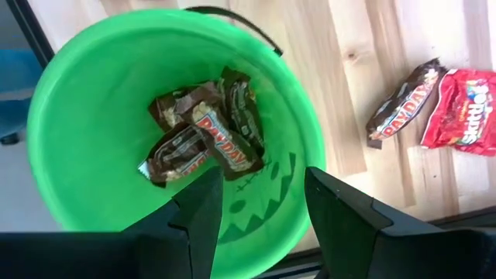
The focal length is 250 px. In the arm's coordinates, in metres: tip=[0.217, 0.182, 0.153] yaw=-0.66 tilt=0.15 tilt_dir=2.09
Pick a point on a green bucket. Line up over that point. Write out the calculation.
Green bucket: at (85, 92)
Where the gripper would land: (277, 125)
Error right in the picture ≈ -0.115 m
Error up in the picture ≈ 0.031 m
Picture right, in the arm's axes = (cos(yaw), sin(yaw)) = (cos(-0.66), sin(-0.66)) = (0.790, -0.613)
Picture up, in the arm's axes = (-sin(yaw), cos(yaw)) = (0.613, 0.790)
Move = error right × picture right + error up × picture up = -0.115 × (0.790, -0.613) + 0.031 × (0.613, 0.790) = (-0.072, 0.095) m
New position = tip + move = (0.217, 0.182) + (-0.072, 0.095) = (0.145, 0.277) m
Distance to move = √((-0.072)² + 0.095²) = 0.119 m
Already lined up (within 0.02 m)? 0.119 ≥ 0.02, so no
